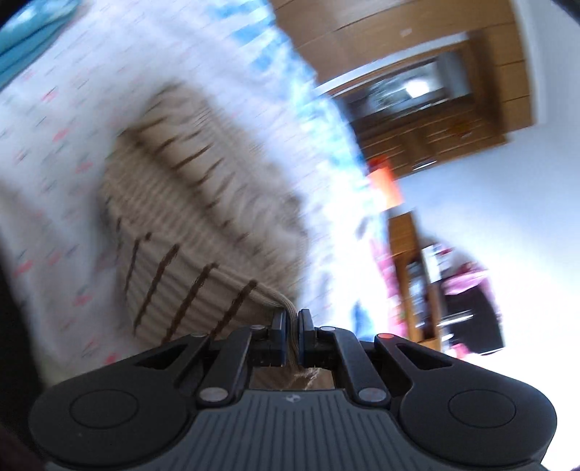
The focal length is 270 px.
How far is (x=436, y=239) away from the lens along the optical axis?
2090 millimetres

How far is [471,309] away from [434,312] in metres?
0.373

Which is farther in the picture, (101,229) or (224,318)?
(101,229)

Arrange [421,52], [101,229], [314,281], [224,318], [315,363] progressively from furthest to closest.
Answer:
1. [421,52]
2. [314,281]
3. [101,229]
4. [224,318]
5. [315,363]

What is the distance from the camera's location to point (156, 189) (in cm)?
25.2

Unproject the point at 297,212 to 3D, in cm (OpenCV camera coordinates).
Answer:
(0.9, -7.4, 50.3)

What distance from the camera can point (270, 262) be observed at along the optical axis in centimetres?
38.6

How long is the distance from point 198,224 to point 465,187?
2580 mm

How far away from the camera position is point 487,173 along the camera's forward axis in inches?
79.36

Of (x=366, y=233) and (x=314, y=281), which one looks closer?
(x=314, y=281)

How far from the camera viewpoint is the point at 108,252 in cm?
19.1

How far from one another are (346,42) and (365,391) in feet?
8.075

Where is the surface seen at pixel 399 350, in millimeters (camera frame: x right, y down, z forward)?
(36, 33, 82)

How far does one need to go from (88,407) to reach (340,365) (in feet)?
0.241

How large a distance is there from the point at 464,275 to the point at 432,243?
0.513 m

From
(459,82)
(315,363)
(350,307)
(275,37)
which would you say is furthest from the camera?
(459,82)

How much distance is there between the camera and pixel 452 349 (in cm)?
141.2

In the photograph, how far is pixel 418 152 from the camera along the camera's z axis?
2551mm

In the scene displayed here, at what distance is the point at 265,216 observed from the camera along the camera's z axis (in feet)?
1.323

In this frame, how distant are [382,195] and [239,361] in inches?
58.23

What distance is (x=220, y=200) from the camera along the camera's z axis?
0.320 meters

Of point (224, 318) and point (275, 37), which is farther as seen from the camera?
point (275, 37)

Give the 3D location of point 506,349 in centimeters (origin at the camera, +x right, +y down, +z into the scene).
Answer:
(151.8, 68.8, 137.0)
